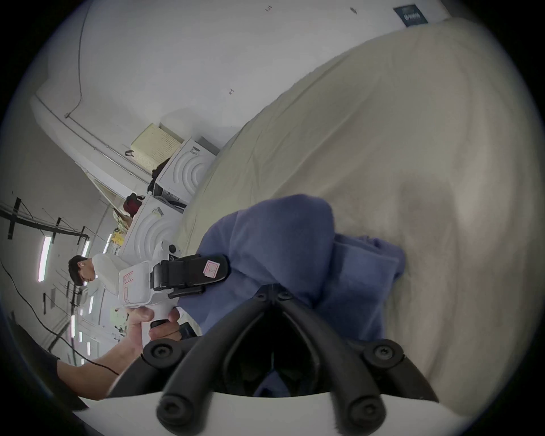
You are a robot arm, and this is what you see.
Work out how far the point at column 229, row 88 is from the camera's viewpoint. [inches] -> 34.7 in
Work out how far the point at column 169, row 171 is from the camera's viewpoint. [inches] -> 43.4 in
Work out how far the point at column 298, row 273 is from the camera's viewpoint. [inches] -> 4.2 in
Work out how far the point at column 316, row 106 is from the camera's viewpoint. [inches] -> 11.3 in
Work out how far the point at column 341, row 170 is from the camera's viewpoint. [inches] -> 6.5 in
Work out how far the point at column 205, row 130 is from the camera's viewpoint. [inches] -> 51.2 in
